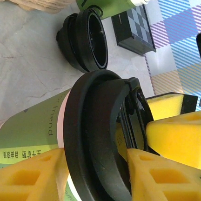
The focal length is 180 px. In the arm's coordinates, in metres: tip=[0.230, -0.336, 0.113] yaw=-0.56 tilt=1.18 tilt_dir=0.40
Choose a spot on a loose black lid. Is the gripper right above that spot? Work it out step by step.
Loose black lid: pixel (86, 38)
Where the gripper would land: (94, 159)
Error right in the image ≈ 0.062 m, after correcting for the viewing angle (in raw pixels, the point is left of the landing spot)
Error up in the image ≈ 0.143 m
Image right, in the arm's axes = (cos(yaw), sin(yaw)) = (cos(-0.56), sin(-0.56)) = (0.847, -0.531)
Image up, in the arm's axes = (-sin(yaw), cos(yaw)) = (0.531, 0.847)
Move = error right · image right + error up · image up = 0.062 · (0.847, -0.531) + 0.143 · (0.531, 0.847) = (0.128, 0.088) m
Target = tip + move = (0.230, -0.336) + (0.128, 0.088) = (0.358, -0.248) m
Distance to move = √(0.128² + 0.088²) = 0.155 m
Lined up (within 0.02 m)? 0.155 ≥ 0.02, so no
